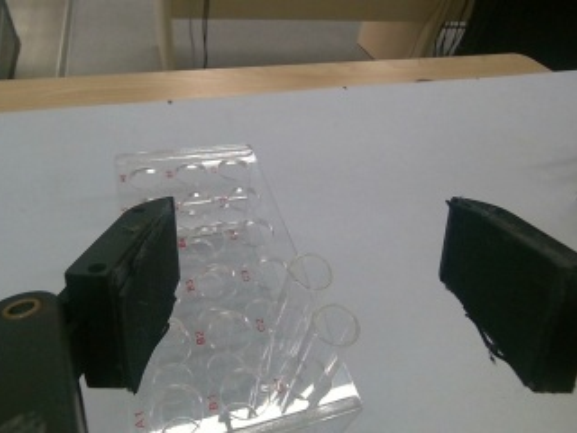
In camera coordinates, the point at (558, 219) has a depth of 0.345 m.
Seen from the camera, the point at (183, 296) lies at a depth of 0.161 m.
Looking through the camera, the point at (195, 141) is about 0.347 m away.
